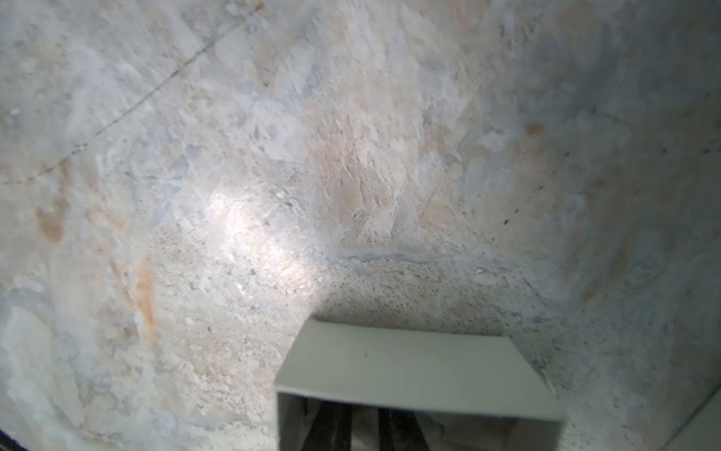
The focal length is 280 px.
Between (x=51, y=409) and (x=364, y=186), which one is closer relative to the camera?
(x=364, y=186)

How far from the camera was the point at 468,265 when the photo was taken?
0.312 feet

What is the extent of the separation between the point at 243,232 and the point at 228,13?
64mm

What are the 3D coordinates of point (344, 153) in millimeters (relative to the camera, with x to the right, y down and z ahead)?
(-5, -22, 92)

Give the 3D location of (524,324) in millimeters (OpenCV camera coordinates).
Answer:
(57, 32, 97)

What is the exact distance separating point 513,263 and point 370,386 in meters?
0.060

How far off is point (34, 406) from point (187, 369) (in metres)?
0.073

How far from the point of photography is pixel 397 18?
85mm

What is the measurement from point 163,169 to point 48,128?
0.043 metres

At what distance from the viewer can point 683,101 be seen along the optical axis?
8.3cm

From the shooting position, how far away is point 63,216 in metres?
0.102

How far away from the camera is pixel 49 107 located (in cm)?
9.6

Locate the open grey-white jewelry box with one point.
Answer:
(414, 363)

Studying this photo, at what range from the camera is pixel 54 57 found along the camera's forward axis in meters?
0.093

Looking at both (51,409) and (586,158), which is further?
(51,409)

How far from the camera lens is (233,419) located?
0.366 ft

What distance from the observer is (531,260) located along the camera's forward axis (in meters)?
0.094

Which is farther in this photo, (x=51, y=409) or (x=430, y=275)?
(x=51, y=409)
